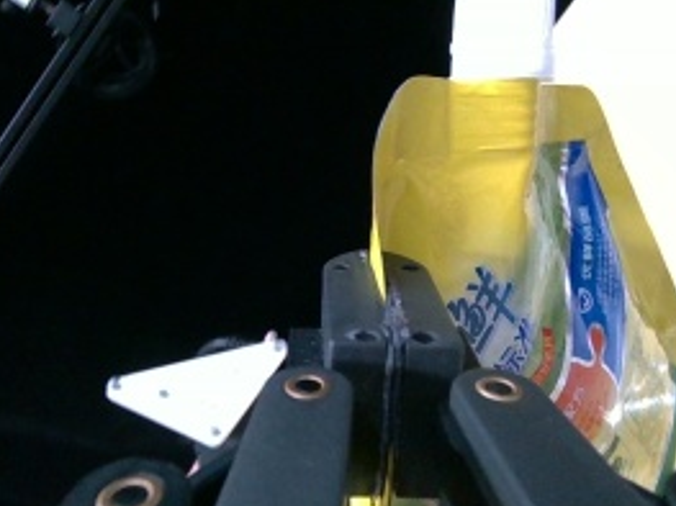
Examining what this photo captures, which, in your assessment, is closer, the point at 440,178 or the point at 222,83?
the point at 440,178

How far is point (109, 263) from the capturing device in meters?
1.02

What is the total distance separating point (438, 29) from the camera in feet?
3.66

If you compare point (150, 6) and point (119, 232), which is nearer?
point (150, 6)

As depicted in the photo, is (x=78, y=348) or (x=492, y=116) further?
(x=78, y=348)

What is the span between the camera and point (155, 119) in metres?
0.97

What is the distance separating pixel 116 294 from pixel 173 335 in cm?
14.2

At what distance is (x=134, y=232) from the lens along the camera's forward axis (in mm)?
1016

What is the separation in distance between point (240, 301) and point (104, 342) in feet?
0.91

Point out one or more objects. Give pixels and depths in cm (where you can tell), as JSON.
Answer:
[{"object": "yellow-green spouted pouch", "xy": [489, 229], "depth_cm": 15.4}, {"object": "white cap", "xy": [499, 3]}]

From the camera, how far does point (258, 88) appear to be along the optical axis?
3.338ft

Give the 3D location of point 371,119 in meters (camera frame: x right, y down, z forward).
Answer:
(0.065, -0.267, 1.120)

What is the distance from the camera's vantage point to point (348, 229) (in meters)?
1.18

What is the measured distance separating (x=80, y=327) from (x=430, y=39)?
883 mm

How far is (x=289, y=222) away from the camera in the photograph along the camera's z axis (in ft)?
3.68

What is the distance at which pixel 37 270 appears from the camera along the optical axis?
0.97 meters

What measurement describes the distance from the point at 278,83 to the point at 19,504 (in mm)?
1011

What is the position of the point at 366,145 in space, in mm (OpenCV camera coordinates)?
(56, -218, 1134)
